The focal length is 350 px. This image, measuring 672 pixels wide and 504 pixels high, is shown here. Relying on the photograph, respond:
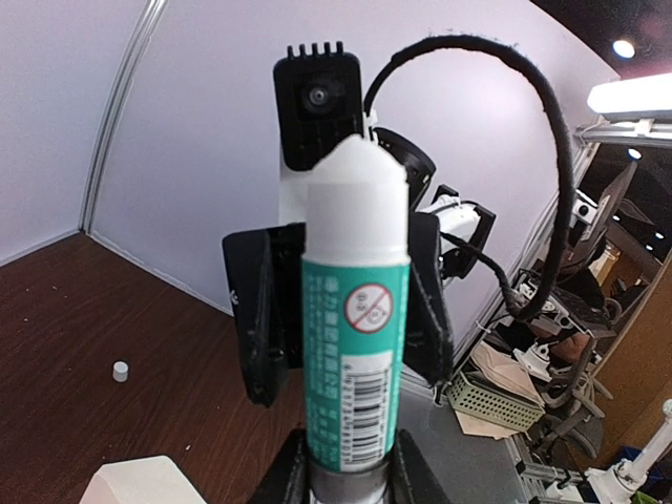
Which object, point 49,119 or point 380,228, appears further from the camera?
point 49,119

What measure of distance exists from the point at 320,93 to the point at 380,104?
0.581 metres

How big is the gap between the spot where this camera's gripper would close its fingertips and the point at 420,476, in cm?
3.1

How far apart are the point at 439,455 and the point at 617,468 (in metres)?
0.542

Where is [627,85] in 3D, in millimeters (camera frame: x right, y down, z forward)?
(474, -298, 413)

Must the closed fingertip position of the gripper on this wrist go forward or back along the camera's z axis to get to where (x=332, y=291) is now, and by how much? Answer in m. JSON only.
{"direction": "back", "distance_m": 0.024}

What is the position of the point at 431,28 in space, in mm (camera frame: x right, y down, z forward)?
(173, -473, 597)

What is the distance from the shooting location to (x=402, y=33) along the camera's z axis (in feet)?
1.983

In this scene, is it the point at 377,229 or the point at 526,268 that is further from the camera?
the point at 526,268

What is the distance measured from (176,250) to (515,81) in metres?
0.847

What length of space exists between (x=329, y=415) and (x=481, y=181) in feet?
2.331

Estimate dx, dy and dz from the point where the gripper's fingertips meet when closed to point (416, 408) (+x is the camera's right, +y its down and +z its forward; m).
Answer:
(0.160, 0.280, 0.656)

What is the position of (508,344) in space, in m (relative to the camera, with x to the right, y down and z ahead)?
(0.708, 0.357, 1.398)

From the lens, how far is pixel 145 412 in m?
0.434

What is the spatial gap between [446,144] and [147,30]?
2.374 feet

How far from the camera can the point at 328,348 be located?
0.234 ft

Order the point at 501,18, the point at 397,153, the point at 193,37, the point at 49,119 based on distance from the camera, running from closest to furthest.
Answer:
the point at 397,153 < the point at 49,119 < the point at 501,18 < the point at 193,37

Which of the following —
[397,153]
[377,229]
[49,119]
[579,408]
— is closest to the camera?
[377,229]

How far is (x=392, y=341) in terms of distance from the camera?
0.073m

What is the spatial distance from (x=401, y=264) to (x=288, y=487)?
53mm

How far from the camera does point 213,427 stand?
1.565 ft

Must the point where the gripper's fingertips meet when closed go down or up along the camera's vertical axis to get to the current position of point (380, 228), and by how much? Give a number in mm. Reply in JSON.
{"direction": "up", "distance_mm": 59}

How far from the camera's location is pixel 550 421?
1.699 metres

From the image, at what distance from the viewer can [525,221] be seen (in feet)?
2.323

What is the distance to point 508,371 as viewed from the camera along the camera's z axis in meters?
0.842

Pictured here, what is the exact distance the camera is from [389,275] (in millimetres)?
69

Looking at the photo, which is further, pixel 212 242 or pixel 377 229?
pixel 212 242
